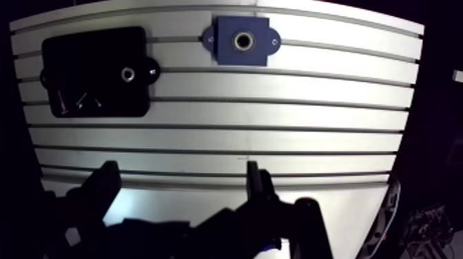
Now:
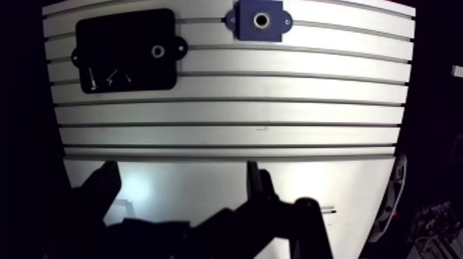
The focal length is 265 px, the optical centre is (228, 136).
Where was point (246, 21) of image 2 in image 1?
[225, 41]
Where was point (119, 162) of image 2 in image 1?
hidden
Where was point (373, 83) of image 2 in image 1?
[370, 109]
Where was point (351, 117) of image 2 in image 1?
[343, 145]
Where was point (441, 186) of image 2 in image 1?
[436, 190]
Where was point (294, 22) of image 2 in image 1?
[283, 41]
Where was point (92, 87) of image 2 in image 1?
[62, 111]
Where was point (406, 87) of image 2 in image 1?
[407, 113]
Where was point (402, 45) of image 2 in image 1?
[406, 67]
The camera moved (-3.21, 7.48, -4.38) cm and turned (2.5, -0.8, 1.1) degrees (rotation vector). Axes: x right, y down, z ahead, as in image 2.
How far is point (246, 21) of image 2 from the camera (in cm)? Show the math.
Same point in image 1: (225, 41)
Lens distortion: too large to triangulate
Depth by eye: about 41.8 cm
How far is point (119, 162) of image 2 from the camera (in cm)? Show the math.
Same point in image 1: hidden, so can't triangulate
Depth by eye: about 54.2 cm
